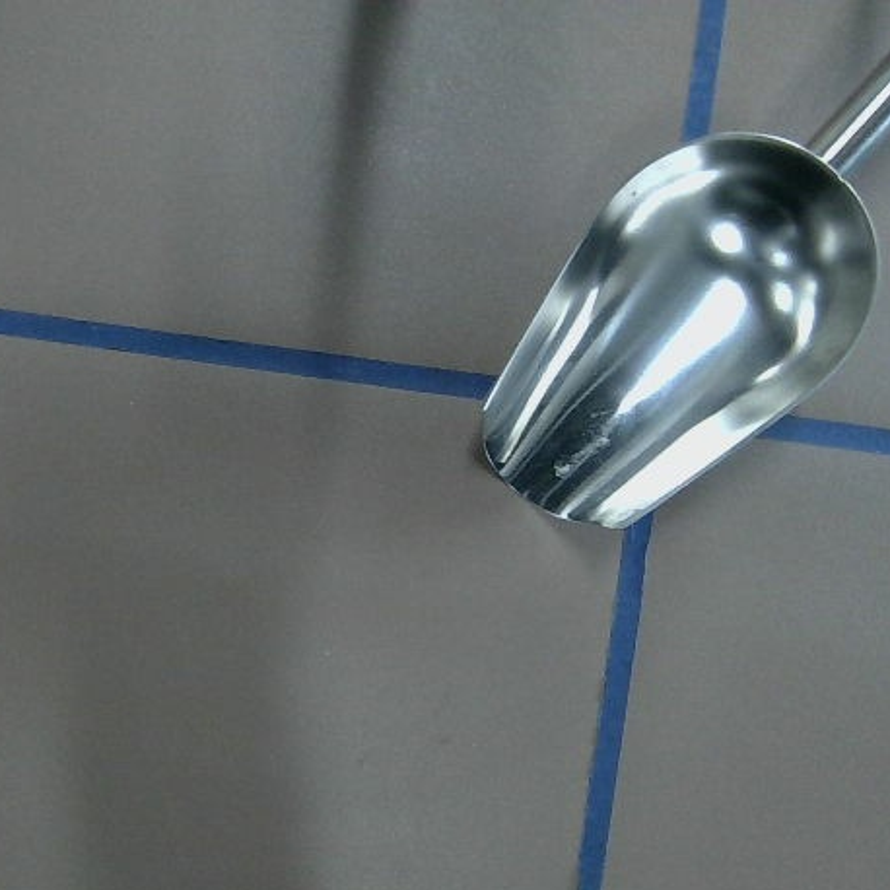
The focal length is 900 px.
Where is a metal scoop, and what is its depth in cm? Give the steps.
Pixel: (712, 296)
Endpoints: (659, 160), (820, 381)
Span in pixels = √((820 - 659)² + (381 - 160)²) = 273 px
Actual span ≈ 9.5 cm
Depth = focal length · actual span / span in pixels = 900 · 9.5 / 273 = 31.3 cm
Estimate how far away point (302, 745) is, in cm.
35.0
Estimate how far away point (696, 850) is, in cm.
34.6
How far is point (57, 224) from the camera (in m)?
0.355
